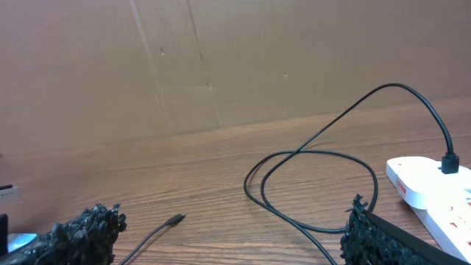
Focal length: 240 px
<question>How far apart are the jaw tips and the strip at (434, 192)?
A) 26.8 centimetres
B) 50.1 centimetres</question>
<answer>A</answer>
